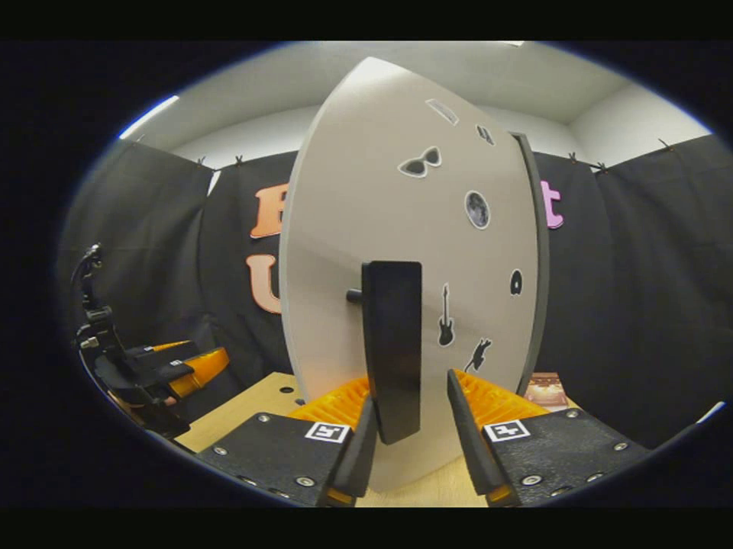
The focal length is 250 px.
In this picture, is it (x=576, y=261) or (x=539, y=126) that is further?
(x=539, y=126)

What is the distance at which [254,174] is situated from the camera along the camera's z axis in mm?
1017

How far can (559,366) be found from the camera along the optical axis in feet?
2.150

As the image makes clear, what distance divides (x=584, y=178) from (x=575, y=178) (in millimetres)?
56

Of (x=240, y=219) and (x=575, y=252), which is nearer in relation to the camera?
(x=575, y=252)

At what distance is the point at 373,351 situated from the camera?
0.105 meters

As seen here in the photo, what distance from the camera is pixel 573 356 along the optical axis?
637 millimetres

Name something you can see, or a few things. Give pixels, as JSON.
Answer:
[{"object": "door", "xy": [412, 229]}]

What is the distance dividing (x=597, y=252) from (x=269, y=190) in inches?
56.61

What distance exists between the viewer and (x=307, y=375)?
0.384 feet

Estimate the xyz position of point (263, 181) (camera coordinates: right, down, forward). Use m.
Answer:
(-0.507, -0.494, 1.008)

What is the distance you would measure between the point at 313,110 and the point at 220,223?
906 millimetres

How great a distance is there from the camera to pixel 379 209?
5.65 inches

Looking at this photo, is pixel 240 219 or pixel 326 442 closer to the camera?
pixel 326 442

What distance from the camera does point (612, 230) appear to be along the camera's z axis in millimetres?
606

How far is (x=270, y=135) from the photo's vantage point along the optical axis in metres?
1.109

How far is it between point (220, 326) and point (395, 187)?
108.5cm

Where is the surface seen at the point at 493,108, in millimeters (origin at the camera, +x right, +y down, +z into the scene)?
(873, -1476, 1254)
